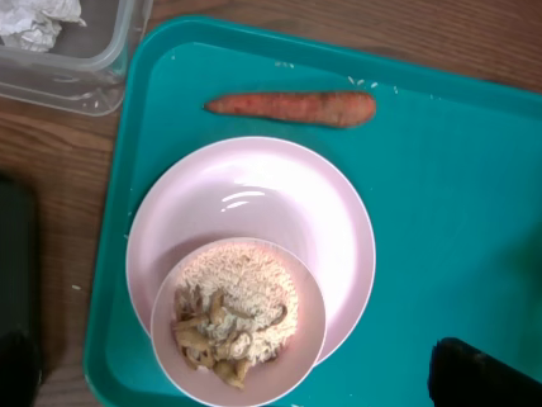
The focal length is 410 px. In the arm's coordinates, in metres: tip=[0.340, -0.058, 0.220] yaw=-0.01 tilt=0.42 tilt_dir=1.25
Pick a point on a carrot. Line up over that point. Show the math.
Carrot: pixel (340, 109)
Spot straight below the gripper: (193, 237)
Error right in the image ≈ 0.102 m
Error up in the image ≈ 0.094 m
Image right, in the arm's axes = (cos(yaw), sin(yaw)) = (cos(-0.01), sin(-0.01)) = (1.000, -0.010)
Image up, in the arm's axes = (-sin(yaw), cos(yaw)) = (0.010, 1.000)
Move = error right · image right + error up · image up = 0.102 · (1.000, -0.010) + 0.094 · (0.010, 1.000) = (0.103, 0.093) m
Target = tip + move = (0.340, -0.058) + (0.103, 0.093) = (0.443, 0.035) m
Distance to move = √(0.103² + 0.093²) = 0.139 m
Already lined up (within 0.02 m)? 0.139 ≥ 0.02, so no
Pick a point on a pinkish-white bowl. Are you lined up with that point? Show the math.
Pinkish-white bowl: pixel (275, 378)
Spot straight below the gripper: (193, 237)
Error right in the image ≈ 0.058 m
Error up in the image ≈ -0.101 m
Image right, in the arm's axes = (cos(yaw), sin(yaw)) = (cos(-0.01), sin(-0.01)) = (1.000, -0.010)
Image up, in the arm's axes = (-sin(yaw), cos(yaw)) = (0.010, 1.000)
Move = error right · image right + error up · image up = 0.058 · (1.000, -0.010) + (-0.101) · (0.010, 1.000) = (0.057, -0.102) m
Target = tip + move = (0.340, -0.058) + (0.057, -0.102) = (0.397, -0.160) m
Distance to move = √(0.057² + (-0.102)²) = 0.117 m
Lined up (within 0.02 m)? 0.117 ≥ 0.02, so no
